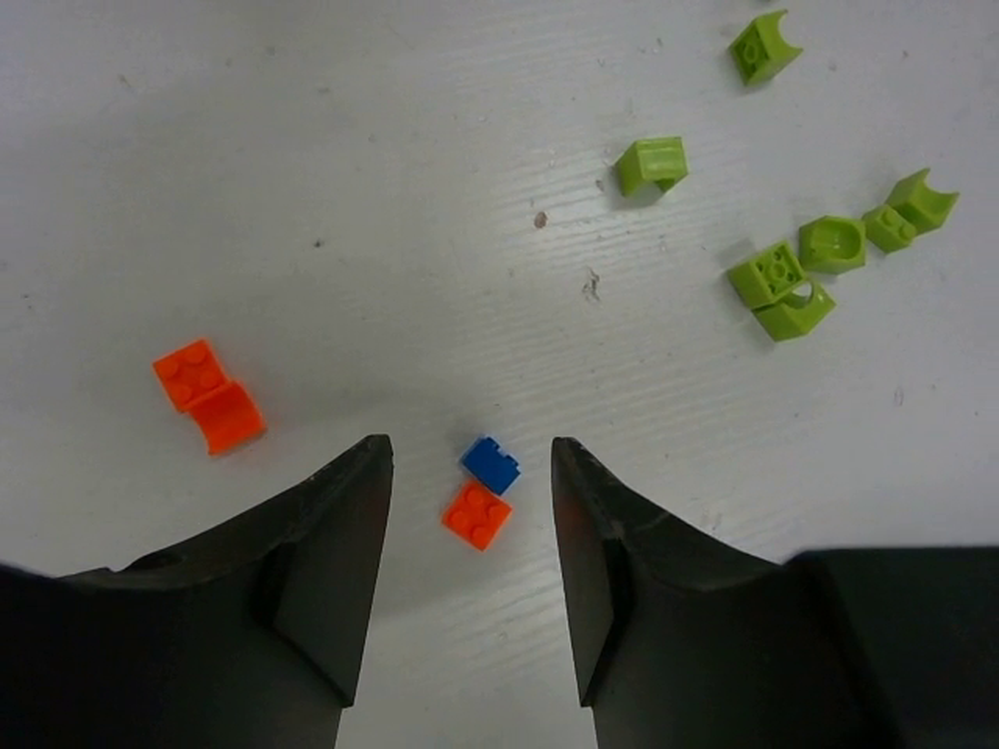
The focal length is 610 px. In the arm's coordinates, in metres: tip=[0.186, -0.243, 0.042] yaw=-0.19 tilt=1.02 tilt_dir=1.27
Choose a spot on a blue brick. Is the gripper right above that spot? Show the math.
Blue brick: pixel (484, 461)
Spot straight below the gripper: (463, 451)
Offset right in the picture ≈ 0.007 m
Offset up in the picture ≈ -0.003 m
Picture right, in the arm's axes = (cos(yaw), sin(yaw)) = (cos(-0.19), sin(-0.19)) = (0.982, -0.189)
Picture up, in the arm's axes = (-sin(yaw), cos(yaw)) = (0.189, 0.982)
Move = offset right × picture right + offset up × picture up = 0.007 × (0.982, -0.189) + (-0.003) × (0.189, 0.982) = (0.006, -0.004) m
New position = tip + move = (0.186, -0.243) + (0.006, -0.004) = (0.192, -0.247) m
Distance to move = √(0.006² + (-0.004)²) = 0.007 m
Lined up (within 0.02 m)? 0.007 < 0.02, so yes
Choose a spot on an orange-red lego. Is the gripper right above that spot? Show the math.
Orange-red lego: pixel (476, 514)
Spot straight below the gripper: (463, 451)
Offset right in the picture ≈ 0.005 m
Offset up in the picture ≈ -0.018 m
Picture right, in the arm's axes = (cos(yaw), sin(yaw)) = (cos(-0.19), sin(-0.19)) = (0.982, -0.189)
Picture up, in the arm's axes = (-sin(yaw), cos(yaw)) = (0.189, 0.982)
Move = offset right × picture right + offset up × picture up = 0.005 × (0.982, -0.189) + (-0.018) × (0.189, 0.982) = (0.002, -0.019) m
New position = tip + move = (0.186, -0.243) + (0.002, -0.019) = (0.188, -0.262) m
Distance to move = √(0.002² + (-0.019)²) = 0.019 m
Lined up (within 0.02 m)? 0.019 < 0.02, so yes
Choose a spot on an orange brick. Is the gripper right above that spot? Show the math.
Orange brick: pixel (192, 375)
Spot straight below the gripper: (463, 451)
Offset right in the picture ≈ -0.078 m
Offset up in the picture ≈ 0.022 m
Picture right, in the arm's axes = (cos(yaw), sin(yaw)) = (cos(-0.19), sin(-0.19)) = (0.982, -0.189)
Picture up, in the arm's axes = (-sin(yaw), cos(yaw)) = (0.189, 0.982)
Move = offset right × picture right + offset up × picture up = -0.078 × (0.982, -0.189) + 0.022 × (0.189, 0.982) = (-0.072, 0.036) m
New position = tip + move = (0.186, -0.243) + (-0.072, 0.036) = (0.114, -0.207) m
Distance to move = √((-0.072)² + 0.036²) = 0.080 m
Lined up (within 0.02 m)? 0.080 ≥ 0.02, so no
